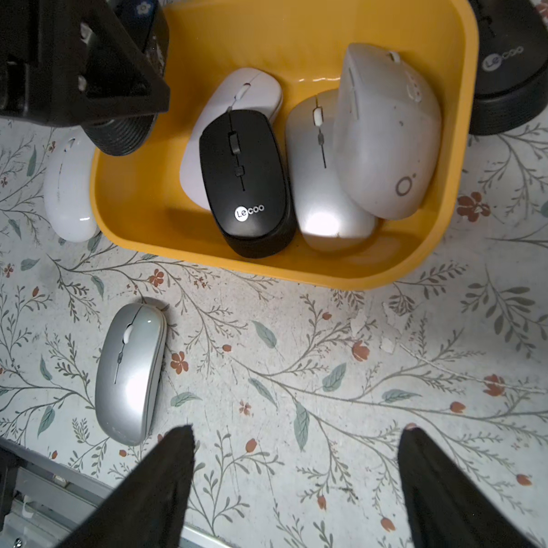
Query: Checking: how far is the black mouse @ 240,160 from my camera right now in centimetres? Roughly is fine. Say it as you would aloud.
Result: twenty-one centimetres
Query: Which way is the black mouse @ 240,160 from the fingertips, left or right, and how far in centimetres? Roughly is fine. Say it as you would aloud.
Result: left by four centimetres
Query: Should the hand be moved left or right to match up with the grey mouse @ 128,375?
Result: left
Query: Along the approach axis, how far is the grey mouse @ 128,375 ahead of the jaws in centimetres? Roughly is fine. Say it as you would aloud.
Result: thirteen centimetres
